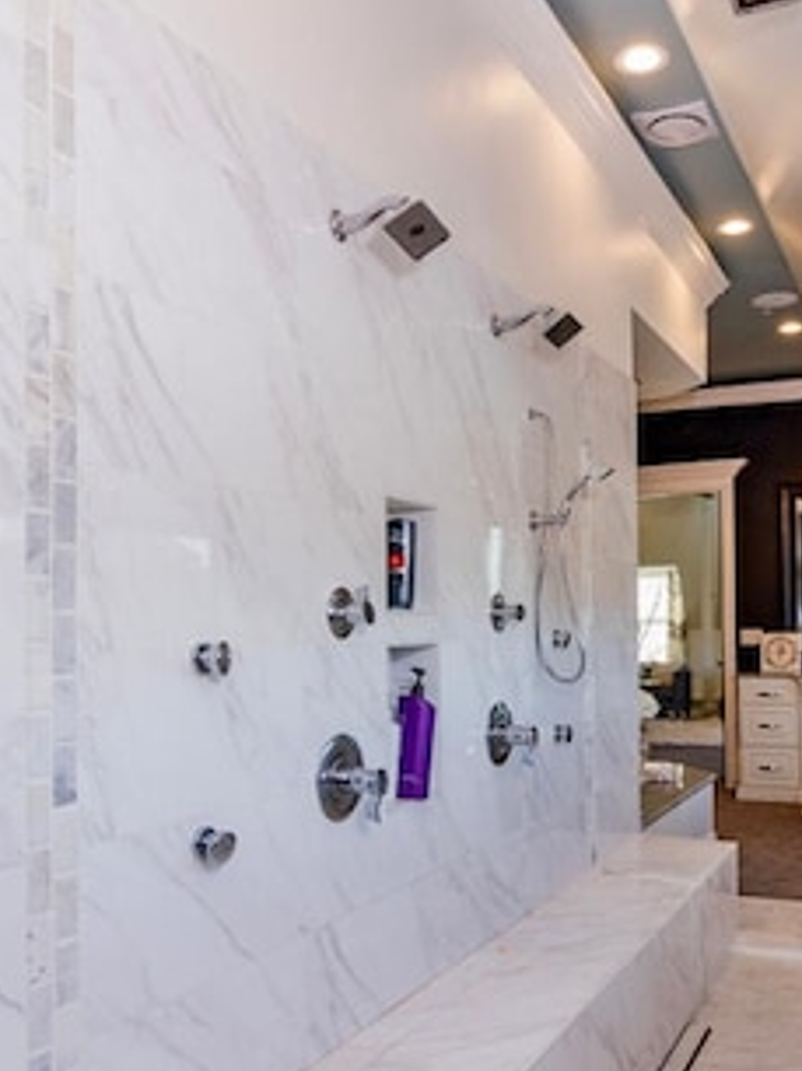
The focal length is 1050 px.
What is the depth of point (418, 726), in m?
2.326
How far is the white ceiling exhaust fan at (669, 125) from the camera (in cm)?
348.8
